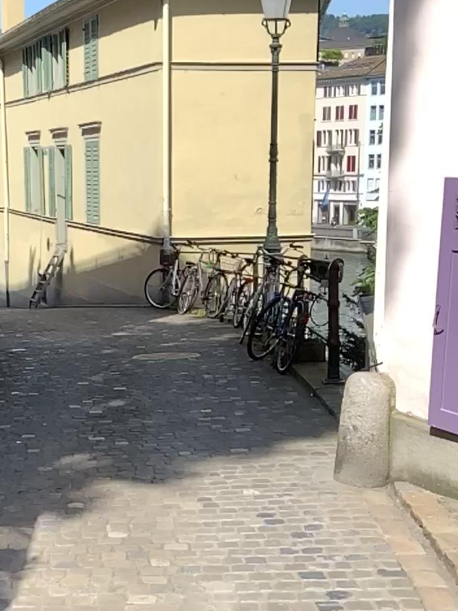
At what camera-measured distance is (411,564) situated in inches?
169

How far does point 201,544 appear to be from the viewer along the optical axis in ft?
15.1

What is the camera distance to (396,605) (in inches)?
152

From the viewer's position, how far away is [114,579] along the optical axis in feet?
13.5

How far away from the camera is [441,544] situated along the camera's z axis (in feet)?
14.8

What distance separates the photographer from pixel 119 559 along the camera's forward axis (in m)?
4.36
